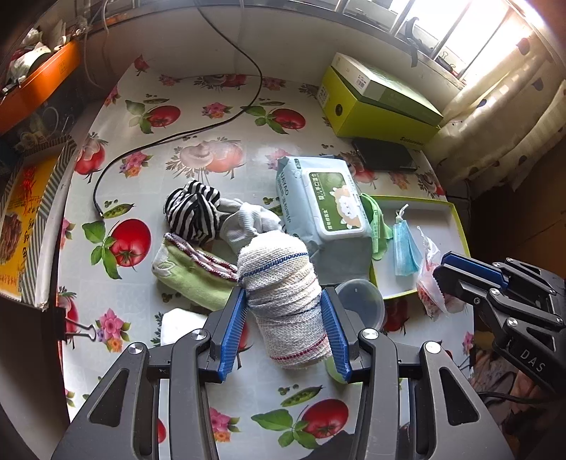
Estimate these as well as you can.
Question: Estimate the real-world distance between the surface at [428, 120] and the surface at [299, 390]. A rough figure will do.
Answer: About 564 millimetres

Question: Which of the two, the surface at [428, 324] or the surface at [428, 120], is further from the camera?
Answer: The surface at [428, 120]

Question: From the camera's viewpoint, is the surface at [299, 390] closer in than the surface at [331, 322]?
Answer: No

